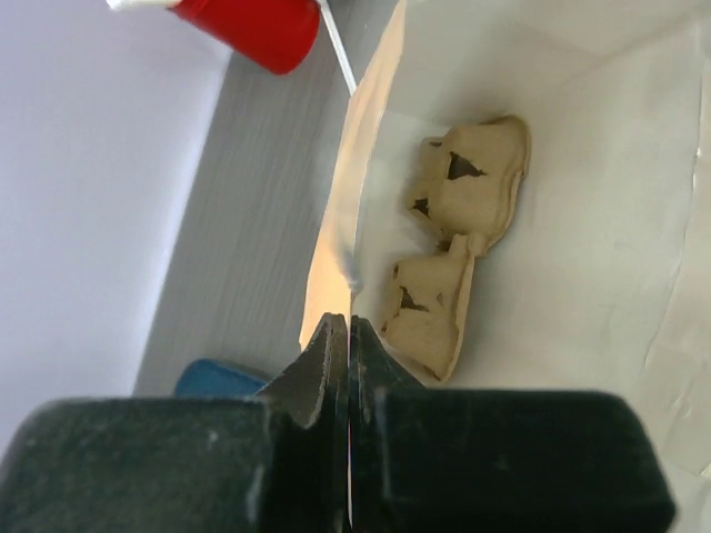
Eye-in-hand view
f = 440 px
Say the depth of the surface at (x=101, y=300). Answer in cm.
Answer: 66.3
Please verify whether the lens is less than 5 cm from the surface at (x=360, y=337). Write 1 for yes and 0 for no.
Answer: 0
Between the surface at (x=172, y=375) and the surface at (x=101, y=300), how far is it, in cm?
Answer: 16.4
